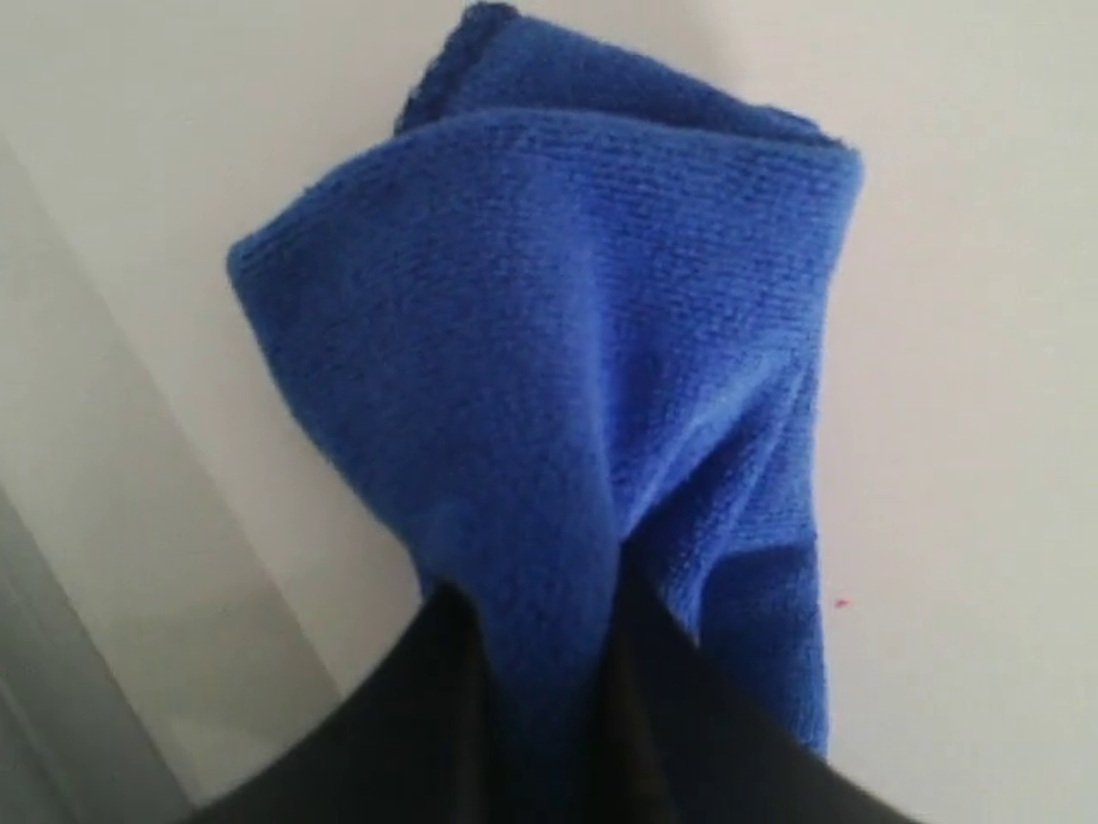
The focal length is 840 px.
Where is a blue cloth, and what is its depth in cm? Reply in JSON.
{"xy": [539, 316], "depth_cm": 9.8}
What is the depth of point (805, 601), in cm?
12.6
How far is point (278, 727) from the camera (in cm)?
13.0
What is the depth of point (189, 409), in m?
0.129
